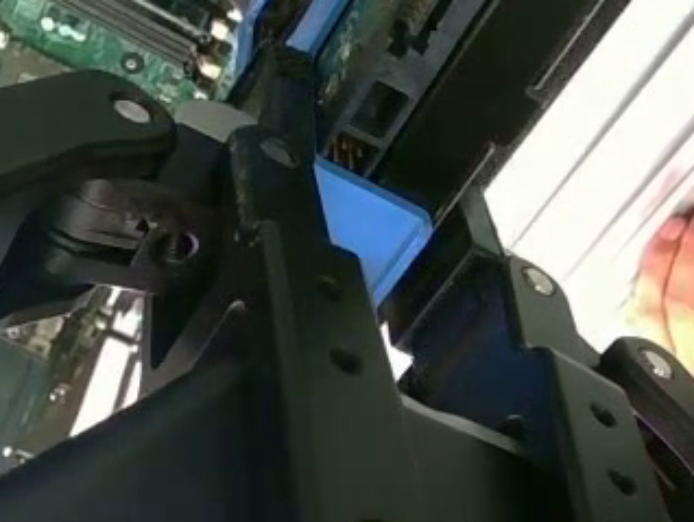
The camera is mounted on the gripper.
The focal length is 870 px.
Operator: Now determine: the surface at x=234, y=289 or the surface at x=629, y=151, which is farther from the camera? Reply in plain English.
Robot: Given the surface at x=234, y=289 and the surface at x=629, y=151, the farther one from the lens is the surface at x=629, y=151.
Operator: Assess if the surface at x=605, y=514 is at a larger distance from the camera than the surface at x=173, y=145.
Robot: No.
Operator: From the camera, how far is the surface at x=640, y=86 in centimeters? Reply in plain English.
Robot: Along the camera's viewing axis, the surface at x=640, y=86 is 46 cm out.
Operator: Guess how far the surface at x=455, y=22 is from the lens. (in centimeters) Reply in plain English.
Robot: In this image, the depth of the surface at x=455, y=22 is roughly 12 cm.
